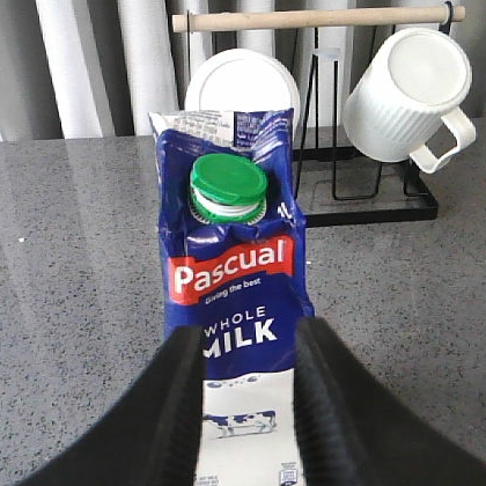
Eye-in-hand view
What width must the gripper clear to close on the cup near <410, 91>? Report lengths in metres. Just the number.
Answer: 0.098
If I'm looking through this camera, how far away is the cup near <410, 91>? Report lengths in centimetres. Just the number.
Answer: 42.8
